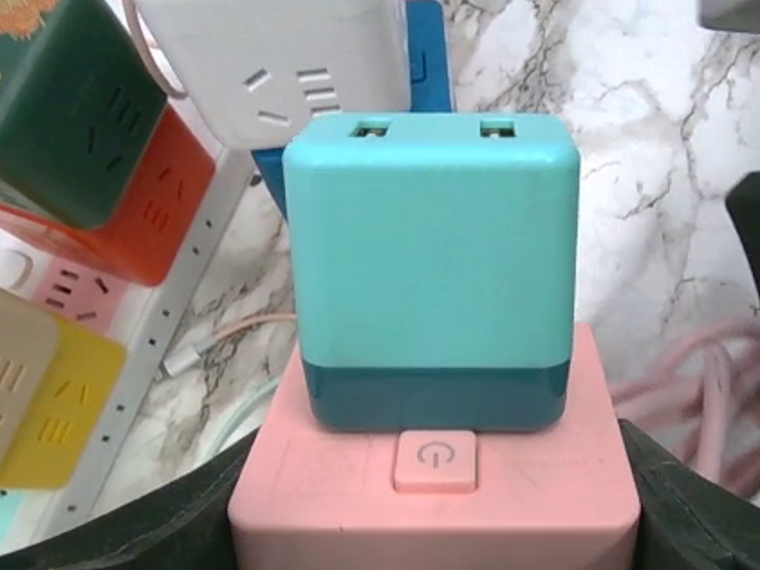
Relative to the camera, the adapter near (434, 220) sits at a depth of 3.6 inches.
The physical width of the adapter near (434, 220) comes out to 1.5 inches.
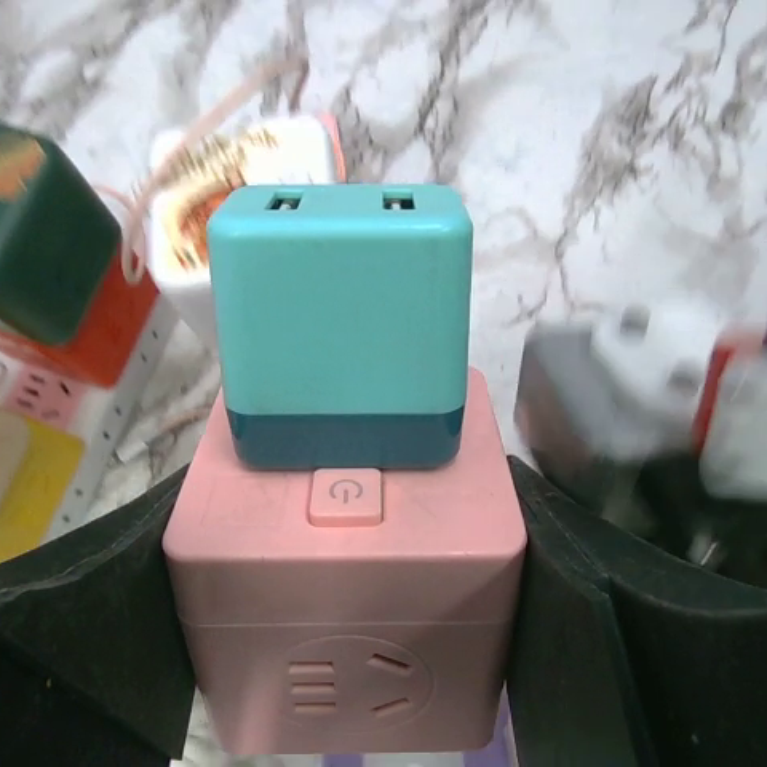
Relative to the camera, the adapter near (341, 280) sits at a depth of 3.6 inches.
